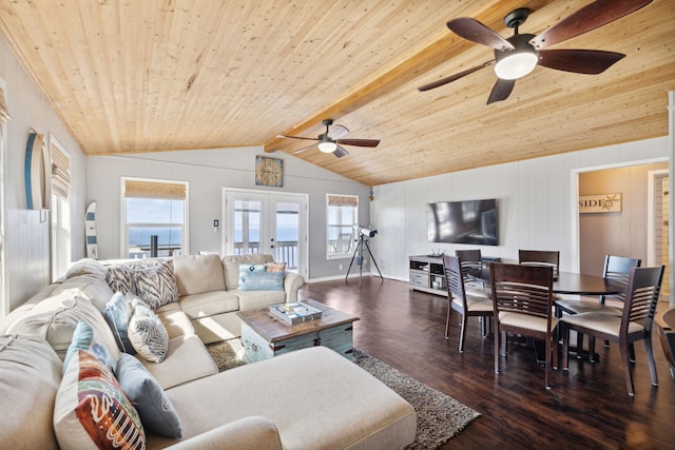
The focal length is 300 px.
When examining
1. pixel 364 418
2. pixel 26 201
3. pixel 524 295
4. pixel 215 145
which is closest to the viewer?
pixel 364 418

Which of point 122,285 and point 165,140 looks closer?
point 122,285

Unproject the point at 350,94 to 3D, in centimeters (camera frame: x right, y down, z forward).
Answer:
(16, -160, 362)

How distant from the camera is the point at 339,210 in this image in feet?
23.7

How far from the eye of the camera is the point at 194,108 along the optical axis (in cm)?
339

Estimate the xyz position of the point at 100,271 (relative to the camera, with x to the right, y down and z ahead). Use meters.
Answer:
(-2.21, 0.43, 2.77)

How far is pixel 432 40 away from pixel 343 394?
113 inches

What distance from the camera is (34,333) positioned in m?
1.21

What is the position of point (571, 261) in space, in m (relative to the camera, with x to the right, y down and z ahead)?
(3.42, 0.54, 4.33)

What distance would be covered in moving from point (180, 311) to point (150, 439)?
198cm

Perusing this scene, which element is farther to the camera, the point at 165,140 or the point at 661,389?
the point at 165,140

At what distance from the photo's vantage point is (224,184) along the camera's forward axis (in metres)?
5.60

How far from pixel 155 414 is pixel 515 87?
3.95 metres

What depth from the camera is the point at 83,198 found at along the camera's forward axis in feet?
13.8

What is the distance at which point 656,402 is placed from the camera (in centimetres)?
207

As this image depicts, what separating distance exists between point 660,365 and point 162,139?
6.22 metres

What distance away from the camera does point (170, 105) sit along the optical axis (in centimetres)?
319

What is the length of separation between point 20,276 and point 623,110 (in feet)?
18.6

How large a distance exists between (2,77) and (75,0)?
64cm

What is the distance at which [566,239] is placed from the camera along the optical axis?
14.4 feet

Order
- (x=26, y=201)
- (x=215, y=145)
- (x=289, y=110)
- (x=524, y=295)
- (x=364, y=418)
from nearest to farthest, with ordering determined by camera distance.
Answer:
(x=364, y=418)
(x=26, y=201)
(x=524, y=295)
(x=289, y=110)
(x=215, y=145)

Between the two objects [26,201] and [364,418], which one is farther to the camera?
[26,201]

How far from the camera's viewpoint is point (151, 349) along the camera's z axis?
1.82m
